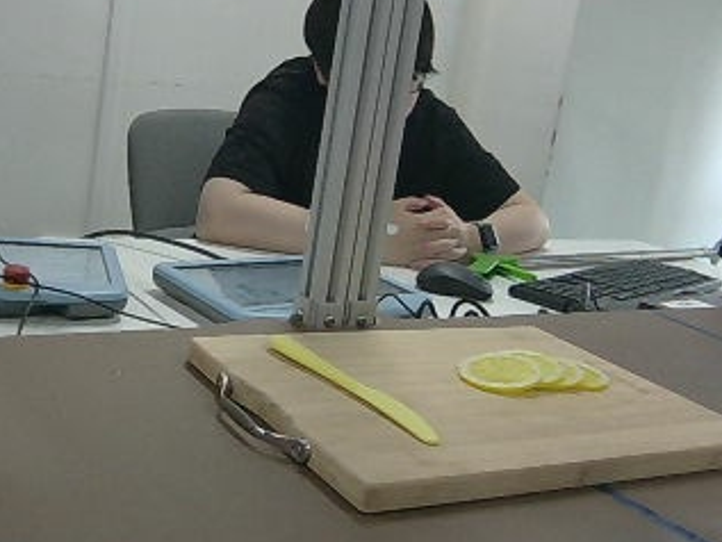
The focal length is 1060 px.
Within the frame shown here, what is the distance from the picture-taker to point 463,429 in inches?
26.43

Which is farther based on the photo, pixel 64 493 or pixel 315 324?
pixel 315 324

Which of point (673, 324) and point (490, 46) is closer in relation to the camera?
point (673, 324)

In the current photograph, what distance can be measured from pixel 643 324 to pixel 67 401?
62.0 centimetres

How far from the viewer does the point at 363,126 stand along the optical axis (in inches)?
33.00

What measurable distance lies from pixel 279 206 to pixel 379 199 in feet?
2.391

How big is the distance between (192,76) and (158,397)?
89.24 inches

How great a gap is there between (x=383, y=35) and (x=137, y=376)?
328mm

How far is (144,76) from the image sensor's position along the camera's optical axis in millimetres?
2757

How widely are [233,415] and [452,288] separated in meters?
0.852

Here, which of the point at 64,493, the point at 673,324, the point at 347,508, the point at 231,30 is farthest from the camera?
the point at 231,30

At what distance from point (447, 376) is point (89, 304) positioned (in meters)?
0.505

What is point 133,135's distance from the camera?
2022 millimetres

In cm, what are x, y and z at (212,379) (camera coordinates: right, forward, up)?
(-10.1, 72.0, -7.3)

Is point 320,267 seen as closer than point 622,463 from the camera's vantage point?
No

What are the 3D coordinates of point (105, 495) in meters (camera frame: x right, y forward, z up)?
(-0.132, 0.549, -0.116)

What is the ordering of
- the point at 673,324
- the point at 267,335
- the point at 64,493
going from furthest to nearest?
the point at 673,324 → the point at 267,335 → the point at 64,493

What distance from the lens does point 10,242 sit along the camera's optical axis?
1.281 meters

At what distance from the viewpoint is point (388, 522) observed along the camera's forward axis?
0.577 m

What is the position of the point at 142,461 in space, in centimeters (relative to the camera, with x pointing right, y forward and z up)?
(-12.3, 59.4, -10.7)

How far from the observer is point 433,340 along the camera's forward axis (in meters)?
0.847

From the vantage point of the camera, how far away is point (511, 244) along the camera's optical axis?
1824 mm

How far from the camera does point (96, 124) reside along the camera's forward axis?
2.719 m
